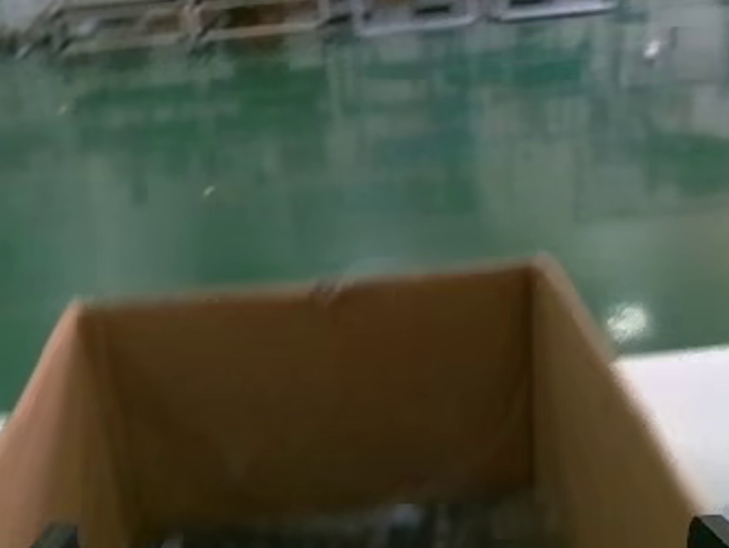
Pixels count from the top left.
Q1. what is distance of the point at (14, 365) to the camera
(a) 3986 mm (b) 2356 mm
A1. (b) 2356 mm

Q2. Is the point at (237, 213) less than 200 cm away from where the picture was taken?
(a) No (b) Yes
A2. (a) No

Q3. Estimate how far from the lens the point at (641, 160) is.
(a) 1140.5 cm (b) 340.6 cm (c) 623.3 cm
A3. (b) 340.6 cm

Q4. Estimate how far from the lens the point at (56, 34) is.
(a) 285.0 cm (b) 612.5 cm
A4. (b) 612.5 cm

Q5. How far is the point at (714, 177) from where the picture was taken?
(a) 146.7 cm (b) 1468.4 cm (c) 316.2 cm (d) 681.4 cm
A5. (c) 316.2 cm

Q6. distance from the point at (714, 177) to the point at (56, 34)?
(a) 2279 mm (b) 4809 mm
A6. (b) 4809 mm

